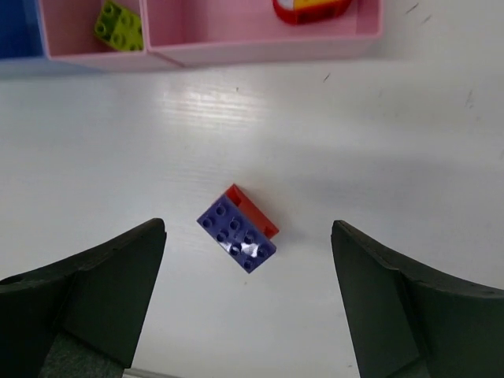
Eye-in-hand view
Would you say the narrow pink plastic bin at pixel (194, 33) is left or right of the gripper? left
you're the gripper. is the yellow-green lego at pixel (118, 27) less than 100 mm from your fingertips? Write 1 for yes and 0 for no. 0
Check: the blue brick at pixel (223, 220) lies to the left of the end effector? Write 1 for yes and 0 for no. 1
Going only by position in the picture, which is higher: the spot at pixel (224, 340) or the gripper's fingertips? the gripper's fingertips
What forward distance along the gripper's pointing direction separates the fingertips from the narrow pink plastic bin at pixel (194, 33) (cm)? 18.5 cm
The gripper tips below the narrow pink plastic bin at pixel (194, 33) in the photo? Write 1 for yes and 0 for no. 1
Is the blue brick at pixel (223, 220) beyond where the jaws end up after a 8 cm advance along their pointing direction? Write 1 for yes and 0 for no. 0
